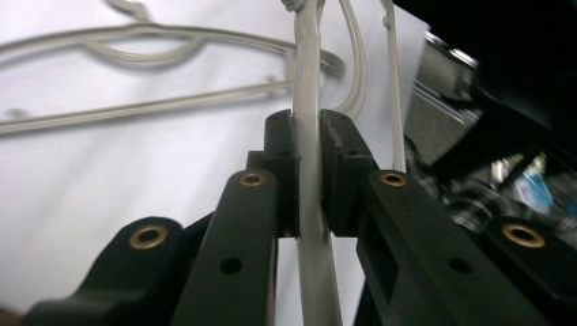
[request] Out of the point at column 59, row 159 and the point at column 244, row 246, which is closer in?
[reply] point at column 244, row 246
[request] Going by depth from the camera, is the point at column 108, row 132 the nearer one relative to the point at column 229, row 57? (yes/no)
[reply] Yes
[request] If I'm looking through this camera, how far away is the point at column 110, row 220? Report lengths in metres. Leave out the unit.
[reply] 0.237
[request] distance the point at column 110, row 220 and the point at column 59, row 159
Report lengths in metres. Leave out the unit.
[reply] 0.067
